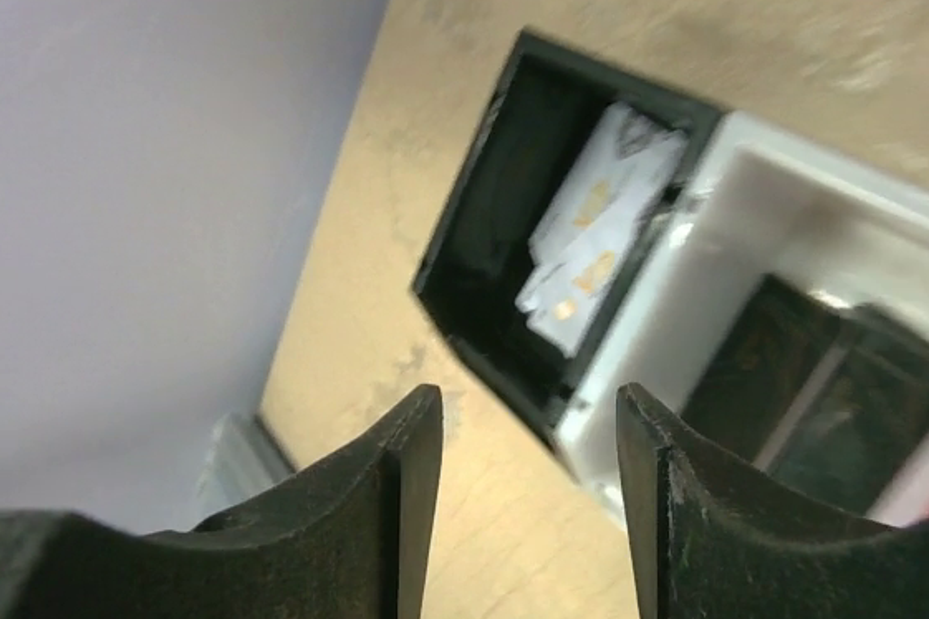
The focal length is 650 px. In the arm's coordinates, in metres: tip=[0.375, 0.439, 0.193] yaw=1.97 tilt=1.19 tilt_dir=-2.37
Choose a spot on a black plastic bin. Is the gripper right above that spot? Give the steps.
Black plastic bin: pixel (489, 237)
Where the gripper would land: (792, 407)
Gap right in the picture ~ -0.141 m
Gap up in the picture ~ 0.092 m
Picture right, in the arm's axes = (cos(yaw), sin(yaw)) = (cos(1.97), sin(1.97)) = (-0.389, 0.921)
Picture up, in the arm's axes = (-sin(yaw), cos(yaw)) = (-0.921, -0.389)
Move = gap right * picture right + gap up * picture up = -0.141 * (-0.389, 0.921) + 0.092 * (-0.921, -0.389) = (-0.030, -0.166) m
New position = tip + move = (0.375, 0.439) + (-0.030, -0.166) = (0.345, 0.273) m
Length of the move = sqrt((-0.030)**2 + (-0.166)**2) = 0.169 m
Lined up (within 0.02 m)? 0.169 >= 0.02, so no
